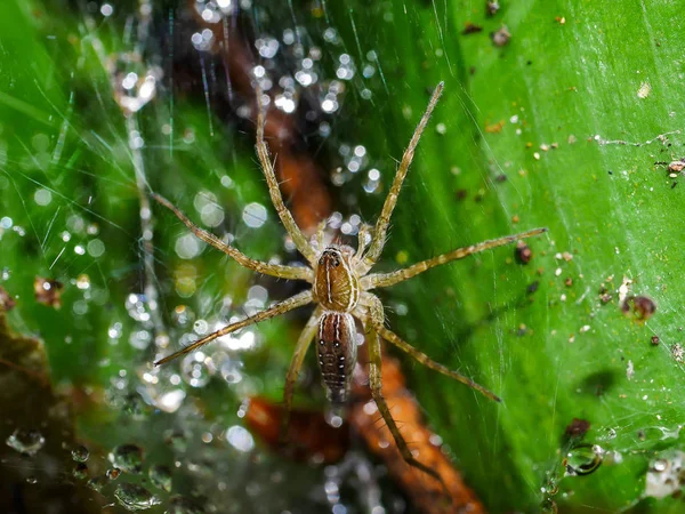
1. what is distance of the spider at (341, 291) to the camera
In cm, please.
6.3 cm
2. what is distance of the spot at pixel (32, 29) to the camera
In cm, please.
6.1 cm
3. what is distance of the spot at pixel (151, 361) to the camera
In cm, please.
6.8 cm
